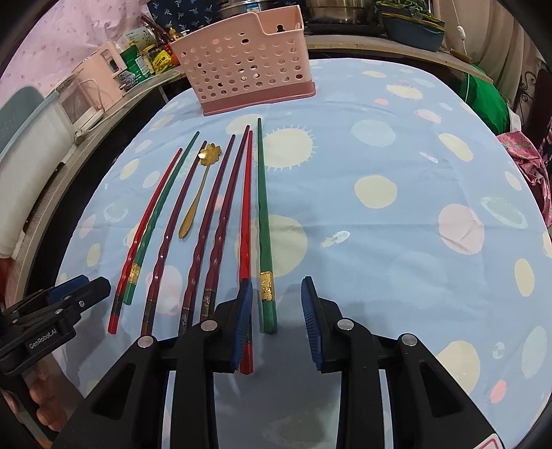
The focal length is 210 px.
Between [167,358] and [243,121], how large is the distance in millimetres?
273

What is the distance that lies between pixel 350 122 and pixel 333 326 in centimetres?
21.2

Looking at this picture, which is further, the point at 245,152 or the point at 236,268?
the point at 245,152

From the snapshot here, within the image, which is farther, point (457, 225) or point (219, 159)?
point (219, 159)

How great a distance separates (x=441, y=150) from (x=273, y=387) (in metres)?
0.25

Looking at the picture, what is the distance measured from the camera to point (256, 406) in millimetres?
97

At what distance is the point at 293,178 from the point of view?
18.1 cm

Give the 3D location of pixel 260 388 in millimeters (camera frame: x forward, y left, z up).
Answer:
(104, 10, -94)

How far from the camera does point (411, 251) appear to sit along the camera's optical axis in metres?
0.12

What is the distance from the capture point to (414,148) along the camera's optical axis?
169 mm

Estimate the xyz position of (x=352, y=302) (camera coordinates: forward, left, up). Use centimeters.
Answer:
(12.0, -4.5, -4.3)

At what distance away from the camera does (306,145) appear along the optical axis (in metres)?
0.20

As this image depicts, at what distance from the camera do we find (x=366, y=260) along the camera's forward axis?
0.428ft

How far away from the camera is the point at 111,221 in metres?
0.22

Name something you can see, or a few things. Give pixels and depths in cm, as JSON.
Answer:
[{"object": "spoon", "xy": [189, 218], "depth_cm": 18.2}]

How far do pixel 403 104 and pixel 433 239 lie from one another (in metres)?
0.21

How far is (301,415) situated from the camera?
9.0 cm

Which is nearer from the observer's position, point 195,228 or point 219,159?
point 195,228
